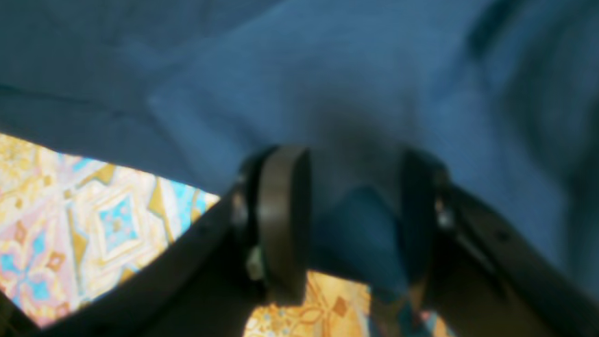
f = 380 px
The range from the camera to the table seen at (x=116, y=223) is 24.1 centimeters.
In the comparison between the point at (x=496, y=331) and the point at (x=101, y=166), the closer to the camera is the point at (x=496, y=331).
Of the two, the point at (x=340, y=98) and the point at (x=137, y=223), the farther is the point at (x=137, y=223).
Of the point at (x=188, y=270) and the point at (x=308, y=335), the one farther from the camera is the point at (x=308, y=335).
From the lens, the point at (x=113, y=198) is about 24.5 centimeters away.
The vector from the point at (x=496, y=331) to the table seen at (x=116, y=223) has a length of 22.9 centimeters.
